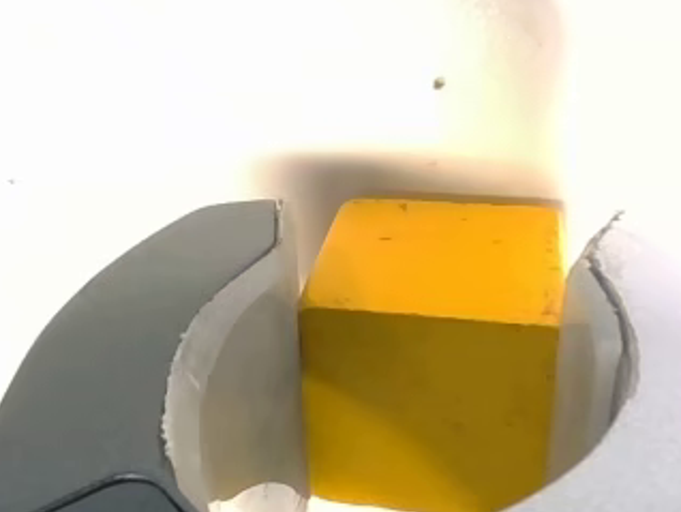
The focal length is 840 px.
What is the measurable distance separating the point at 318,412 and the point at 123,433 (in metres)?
0.05

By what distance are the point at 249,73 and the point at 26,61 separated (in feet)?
0.15

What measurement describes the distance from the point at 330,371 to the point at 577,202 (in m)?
0.06

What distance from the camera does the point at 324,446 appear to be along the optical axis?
5.07 inches

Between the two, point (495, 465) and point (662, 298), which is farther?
point (495, 465)

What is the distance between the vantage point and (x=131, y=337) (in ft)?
0.29

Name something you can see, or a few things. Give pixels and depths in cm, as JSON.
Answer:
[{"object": "yellow cube", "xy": [437, 348], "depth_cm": 11.9}]

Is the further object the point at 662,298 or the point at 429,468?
the point at 429,468

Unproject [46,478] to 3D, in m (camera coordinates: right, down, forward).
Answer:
(-0.026, 0.020, 0.073)

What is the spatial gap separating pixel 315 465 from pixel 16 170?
3.78 inches

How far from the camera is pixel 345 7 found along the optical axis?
15.0cm

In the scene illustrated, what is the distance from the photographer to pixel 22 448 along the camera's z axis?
3.01 inches

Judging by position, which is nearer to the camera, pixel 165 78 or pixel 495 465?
pixel 495 465

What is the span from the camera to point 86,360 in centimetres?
8.5

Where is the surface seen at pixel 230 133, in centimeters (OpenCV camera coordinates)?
(-2.2, -2.4, 16.5)

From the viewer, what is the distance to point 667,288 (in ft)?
0.28

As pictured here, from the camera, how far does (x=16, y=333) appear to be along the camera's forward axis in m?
0.20

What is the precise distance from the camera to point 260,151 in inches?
6.51
